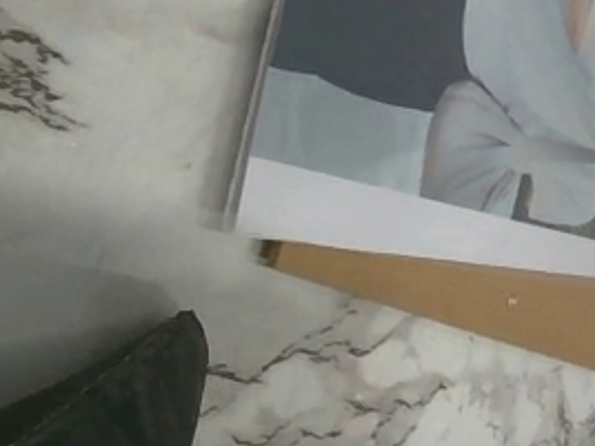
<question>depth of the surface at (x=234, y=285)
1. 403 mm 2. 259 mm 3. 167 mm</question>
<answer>3</answer>
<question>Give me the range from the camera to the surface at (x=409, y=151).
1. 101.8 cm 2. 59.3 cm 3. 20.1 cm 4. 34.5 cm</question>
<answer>3</answer>
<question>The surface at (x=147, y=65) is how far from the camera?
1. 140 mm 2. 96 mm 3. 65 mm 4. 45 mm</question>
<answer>1</answer>
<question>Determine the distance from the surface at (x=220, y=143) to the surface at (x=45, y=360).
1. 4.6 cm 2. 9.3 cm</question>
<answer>1</answer>
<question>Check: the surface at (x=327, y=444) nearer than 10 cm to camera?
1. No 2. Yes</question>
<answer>1</answer>
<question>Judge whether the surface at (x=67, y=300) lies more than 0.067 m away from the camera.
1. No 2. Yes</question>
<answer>2</answer>
